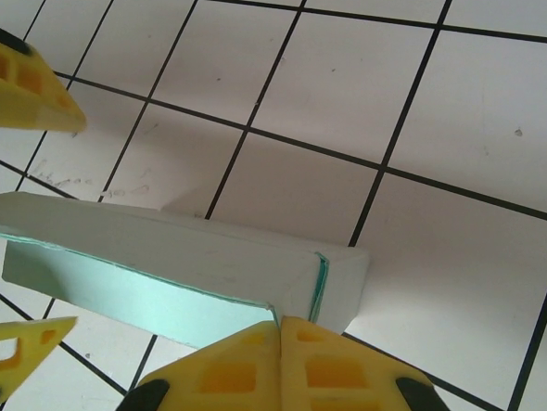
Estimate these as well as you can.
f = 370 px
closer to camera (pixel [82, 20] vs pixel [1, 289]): Pixel [1, 289].
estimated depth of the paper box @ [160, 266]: 10.4 cm.
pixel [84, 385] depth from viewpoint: 25.7 cm.
